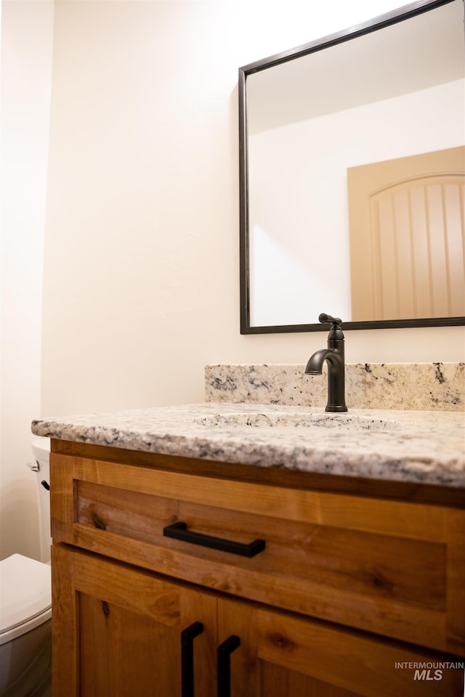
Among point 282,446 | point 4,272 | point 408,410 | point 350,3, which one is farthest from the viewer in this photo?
point 4,272

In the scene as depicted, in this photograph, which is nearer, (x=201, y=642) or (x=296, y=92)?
(x=201, y=642)

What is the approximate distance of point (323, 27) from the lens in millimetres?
1229

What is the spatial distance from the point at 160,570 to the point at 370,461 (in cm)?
39

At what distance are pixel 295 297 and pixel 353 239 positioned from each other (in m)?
0.21

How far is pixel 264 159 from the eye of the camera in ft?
4.23

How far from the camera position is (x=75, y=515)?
81 centimetres

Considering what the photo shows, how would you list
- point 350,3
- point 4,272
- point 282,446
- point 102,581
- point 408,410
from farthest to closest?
point 4,272
point 350,3
point 408,410
point 102,581
point 282,446

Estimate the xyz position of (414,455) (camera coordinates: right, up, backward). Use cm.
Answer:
(20, -12, -48)

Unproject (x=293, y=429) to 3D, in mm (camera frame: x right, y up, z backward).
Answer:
(105, -140, -764)

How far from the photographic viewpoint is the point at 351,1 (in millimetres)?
1193

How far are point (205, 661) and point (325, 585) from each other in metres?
0.23

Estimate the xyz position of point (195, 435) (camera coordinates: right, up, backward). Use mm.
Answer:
(-53, -125, -639)

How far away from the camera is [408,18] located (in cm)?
111

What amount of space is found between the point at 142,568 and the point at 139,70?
5.29 ft

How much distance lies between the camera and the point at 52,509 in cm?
84

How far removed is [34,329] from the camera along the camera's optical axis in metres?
1.76

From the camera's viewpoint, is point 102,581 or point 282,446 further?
point 102,581

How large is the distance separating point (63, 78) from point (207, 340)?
4.27 ft

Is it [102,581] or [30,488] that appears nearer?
[102,581]

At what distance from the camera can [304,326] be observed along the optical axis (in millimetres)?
1197

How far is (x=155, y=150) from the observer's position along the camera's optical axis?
152 centimetres

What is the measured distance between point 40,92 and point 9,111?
19 centimetres
